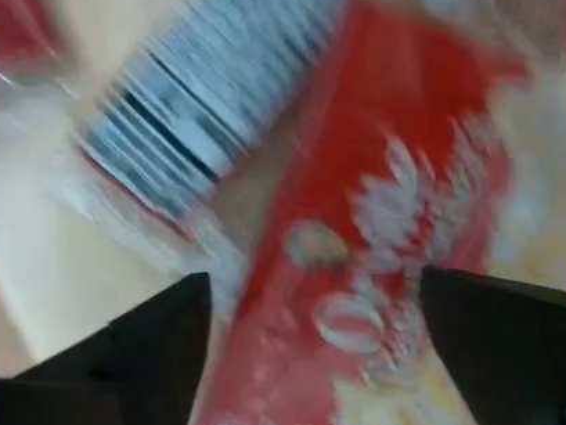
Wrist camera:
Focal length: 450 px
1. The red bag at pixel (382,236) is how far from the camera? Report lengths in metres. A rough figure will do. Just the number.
0.14
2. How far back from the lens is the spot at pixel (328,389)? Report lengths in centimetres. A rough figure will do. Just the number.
15
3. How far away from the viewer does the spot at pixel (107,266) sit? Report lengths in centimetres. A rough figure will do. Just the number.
15
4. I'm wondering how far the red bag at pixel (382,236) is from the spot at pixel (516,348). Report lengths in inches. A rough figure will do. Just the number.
3
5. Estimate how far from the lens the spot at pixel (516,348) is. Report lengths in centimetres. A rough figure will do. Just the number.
7
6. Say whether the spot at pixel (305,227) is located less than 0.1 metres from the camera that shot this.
no
